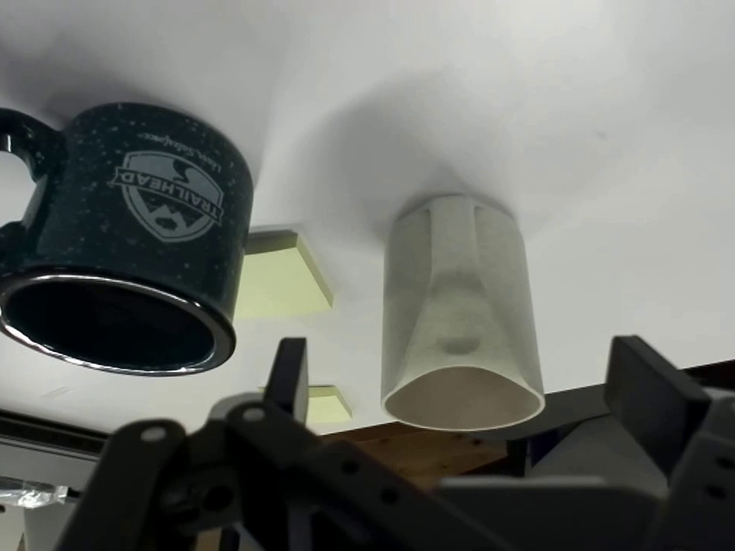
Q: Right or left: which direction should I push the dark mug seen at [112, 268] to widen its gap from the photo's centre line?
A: Left
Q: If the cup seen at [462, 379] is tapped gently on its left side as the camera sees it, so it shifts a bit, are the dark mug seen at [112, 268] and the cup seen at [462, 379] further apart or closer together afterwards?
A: Further apart
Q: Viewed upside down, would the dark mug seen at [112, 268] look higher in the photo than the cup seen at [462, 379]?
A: No
